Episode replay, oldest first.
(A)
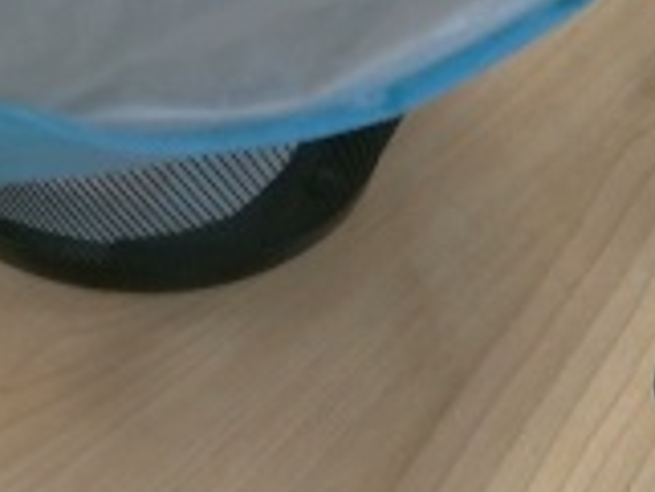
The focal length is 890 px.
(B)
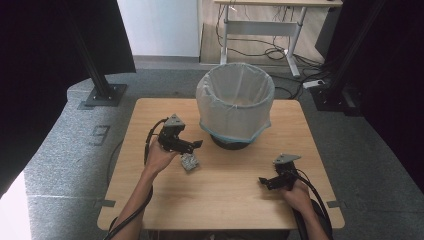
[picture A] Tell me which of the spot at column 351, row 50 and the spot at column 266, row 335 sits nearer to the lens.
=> the spot at column 351, row 50
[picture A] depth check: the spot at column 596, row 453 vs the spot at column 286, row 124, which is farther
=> the spot at column 596, row 453
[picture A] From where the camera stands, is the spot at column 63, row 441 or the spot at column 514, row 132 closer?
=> the spot at column 63, row 441
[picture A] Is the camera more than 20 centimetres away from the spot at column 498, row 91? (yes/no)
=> yes
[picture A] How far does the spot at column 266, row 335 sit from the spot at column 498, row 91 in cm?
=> 16.5 centimetres
